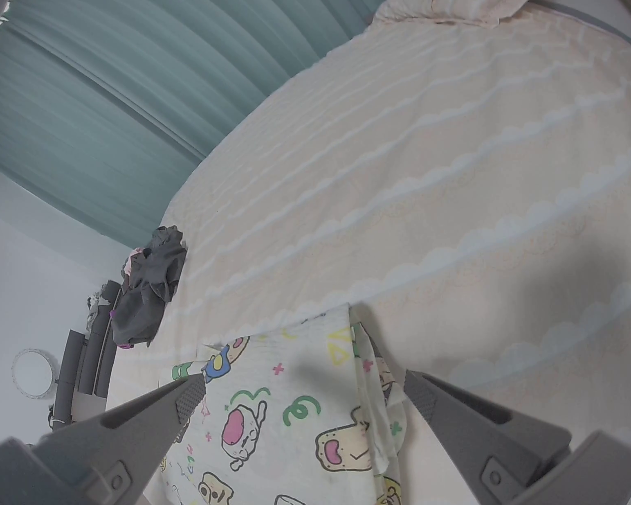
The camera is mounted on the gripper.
Depth of the spot at (226, 182) from the viewer, in centimetres? Don't use digits.
fifty-four centimetres
Estimate the camera's range to the spot at (209, 296). Give it in centimetres. Don't use digits.
thirty centimetres
what depth is the spot at (136, 368) at
Give it in centimetres. Don't use digits.
thirty-nine centimetres
Checking: how far is the spot at (270, 134) from my camera right now, in centimetres? Don't use digits.
fifty-two centimetres
